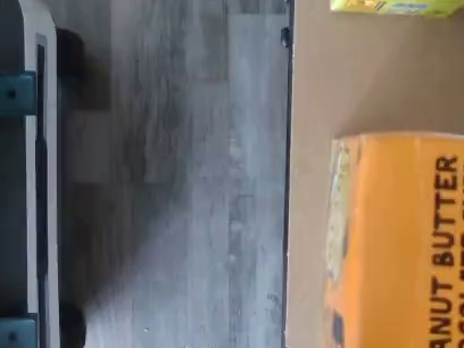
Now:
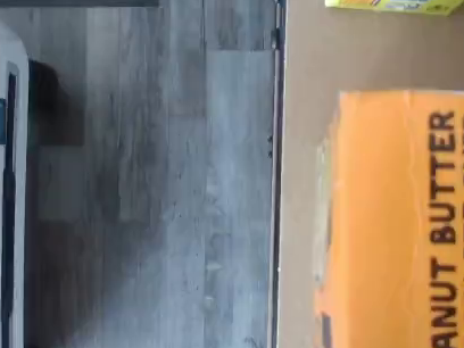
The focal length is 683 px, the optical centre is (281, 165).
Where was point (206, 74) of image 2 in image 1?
[228, 38]
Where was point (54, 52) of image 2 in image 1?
[79, 18]
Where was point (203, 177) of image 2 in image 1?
[226, 141]
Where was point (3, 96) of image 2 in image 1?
[33, 67]
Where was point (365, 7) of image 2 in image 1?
[368, 11]
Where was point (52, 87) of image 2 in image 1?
[79, 52]
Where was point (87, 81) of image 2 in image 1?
[112, 46]
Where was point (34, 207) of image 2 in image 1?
[65, 169]
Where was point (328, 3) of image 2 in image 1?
[333, 8]
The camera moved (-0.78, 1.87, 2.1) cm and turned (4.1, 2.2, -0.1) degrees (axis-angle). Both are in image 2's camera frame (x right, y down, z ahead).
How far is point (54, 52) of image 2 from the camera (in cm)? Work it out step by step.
In image 1: (79, 18)
Lens distortion: small
Corrected for the turn = (79, 18) rotated by (-4.1, -2.2, 0.1) degrees = (53, 67)
Disparity in y = 67 - 52 = 15 px
Pixels from centre = 67 - 165 = -98 px
Depth = (focal length · move down - pixels from centre · move ahead) / disparity = (683 · 1.87 - (-98) · 2.1) / 15 = (1277.21 - (-205.8)) / 15 = 1483.01 / 15 = 98.9 cm
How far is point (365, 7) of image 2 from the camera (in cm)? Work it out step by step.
In image 1: (368, 11)
Lens distortion: small
Corrected for the turn = (368, 11) rotated by (-4.1, -2.2, 0.1) degrees = (341, 62)
Disparity in y = 62 - 7 = 55 px
Pixels from centre = 62 - 165 = -103 px
Depth = (focal length · move down - pixels from centre · move ahead) / disparity = (683 · 1.87 - (-103) · 2.1) / 55 = (1277.21 - (-216.3)) / 55 = 1493.51 / 55 = 27.2 cm
